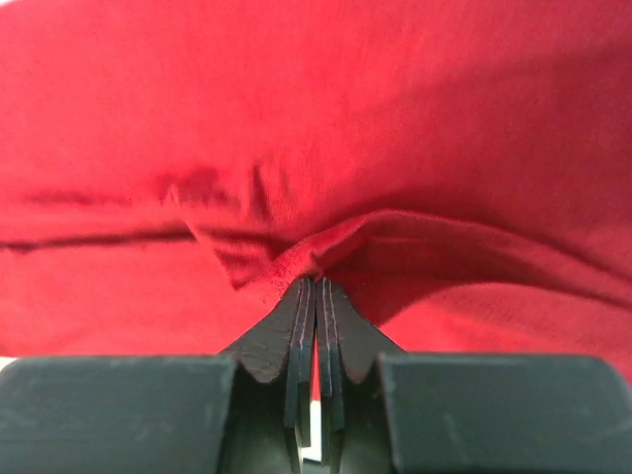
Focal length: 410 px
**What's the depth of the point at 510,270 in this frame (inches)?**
6.0 in

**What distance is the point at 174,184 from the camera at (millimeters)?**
190 mm

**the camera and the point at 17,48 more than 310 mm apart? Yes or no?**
no

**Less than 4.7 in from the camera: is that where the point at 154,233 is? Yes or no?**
no

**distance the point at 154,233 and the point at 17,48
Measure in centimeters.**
10.0 cm

